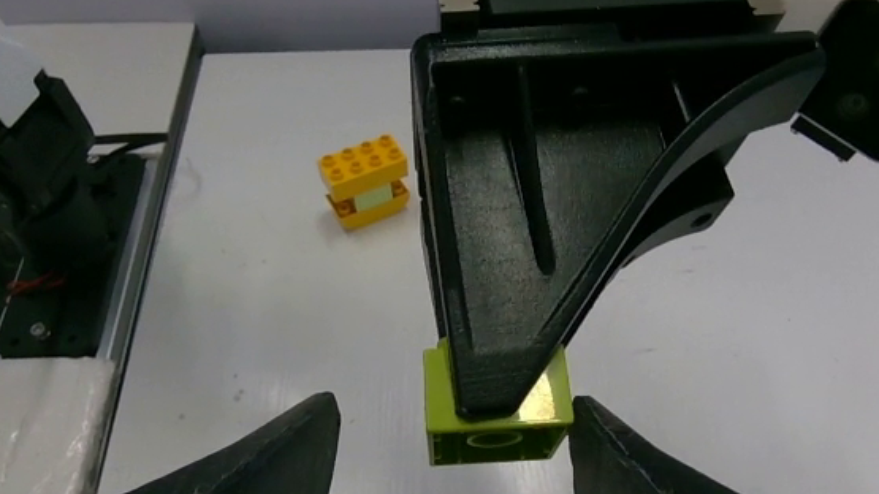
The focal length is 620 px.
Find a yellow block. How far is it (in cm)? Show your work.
Location: (353, 171)
Endpoints: (324, 181), (402, 154)
Span in pixels = sqrt((402 - 324)^2 + (181 - 154)^2) = 83 px
Physical span: about 6.3 cm
Distance from the camera = focal length * physical span / span in pixels = 620 * 6.3 / 83 = 47.1 cm
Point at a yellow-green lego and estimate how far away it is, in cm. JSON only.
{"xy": [532, 433], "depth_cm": 13.5}
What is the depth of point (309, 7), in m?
0.648
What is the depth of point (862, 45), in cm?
16.9
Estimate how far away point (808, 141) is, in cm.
58.2
